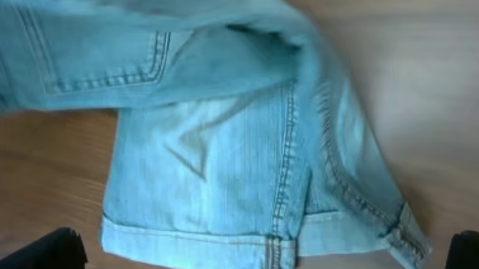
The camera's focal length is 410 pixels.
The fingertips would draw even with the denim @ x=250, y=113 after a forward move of 247 millimetres.
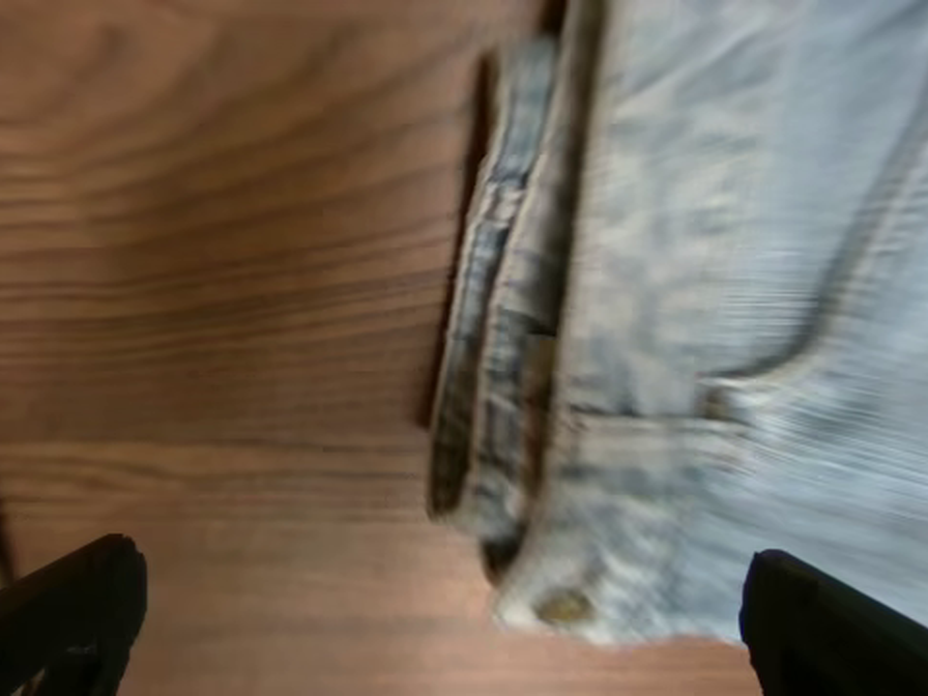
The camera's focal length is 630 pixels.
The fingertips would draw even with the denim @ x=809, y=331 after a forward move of 109 millimetres.
